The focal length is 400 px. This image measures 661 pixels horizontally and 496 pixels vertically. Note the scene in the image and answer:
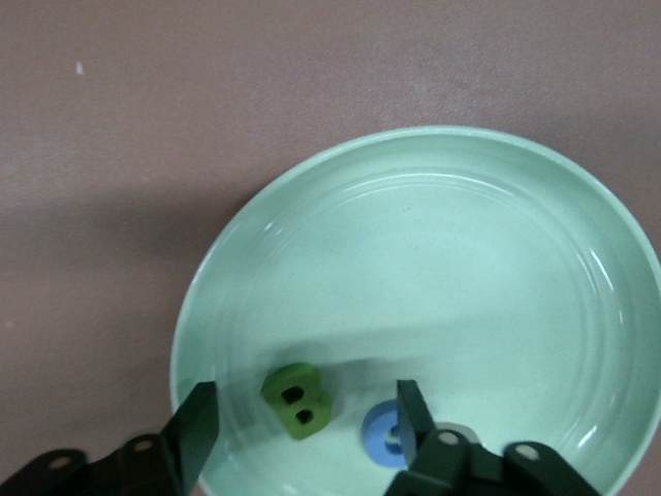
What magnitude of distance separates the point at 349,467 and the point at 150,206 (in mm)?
145

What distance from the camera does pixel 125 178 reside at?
0.16 metres

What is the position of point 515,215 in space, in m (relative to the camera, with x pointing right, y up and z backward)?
(0.074, 0.014, -0.160)

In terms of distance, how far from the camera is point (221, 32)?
0.490ft

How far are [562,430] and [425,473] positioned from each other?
127mm

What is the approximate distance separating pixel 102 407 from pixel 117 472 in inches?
3.50

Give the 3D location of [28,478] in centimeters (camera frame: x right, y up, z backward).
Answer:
(-7.3, -5.5, -9.6)

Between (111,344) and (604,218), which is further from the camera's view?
(111,344)

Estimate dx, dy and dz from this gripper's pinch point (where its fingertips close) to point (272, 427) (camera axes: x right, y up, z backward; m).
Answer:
(-0.016, -0.019, -0.012)

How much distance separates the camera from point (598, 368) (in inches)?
6.84

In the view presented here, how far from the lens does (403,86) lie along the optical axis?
0.514ft

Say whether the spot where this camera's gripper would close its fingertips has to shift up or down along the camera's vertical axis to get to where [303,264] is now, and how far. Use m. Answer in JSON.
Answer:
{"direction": "up", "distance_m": 0.054}

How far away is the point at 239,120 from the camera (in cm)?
15.6

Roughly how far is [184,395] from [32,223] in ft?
0.30

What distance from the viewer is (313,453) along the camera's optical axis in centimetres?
18.0

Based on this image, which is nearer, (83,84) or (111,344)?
(83,84)

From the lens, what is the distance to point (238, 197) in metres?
0.16

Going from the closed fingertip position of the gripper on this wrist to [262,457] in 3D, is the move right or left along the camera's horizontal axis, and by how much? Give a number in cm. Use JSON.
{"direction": "left", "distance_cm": 2.0}

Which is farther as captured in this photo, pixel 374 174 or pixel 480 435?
pixel 480 435

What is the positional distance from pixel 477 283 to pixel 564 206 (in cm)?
4.5

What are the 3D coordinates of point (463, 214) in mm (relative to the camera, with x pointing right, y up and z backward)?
(53, 14, -161)

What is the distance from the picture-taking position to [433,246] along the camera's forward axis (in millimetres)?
165

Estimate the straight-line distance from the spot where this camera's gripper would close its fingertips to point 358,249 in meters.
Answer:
0.06

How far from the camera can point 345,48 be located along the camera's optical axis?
0.15m

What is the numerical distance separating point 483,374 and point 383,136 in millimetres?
117
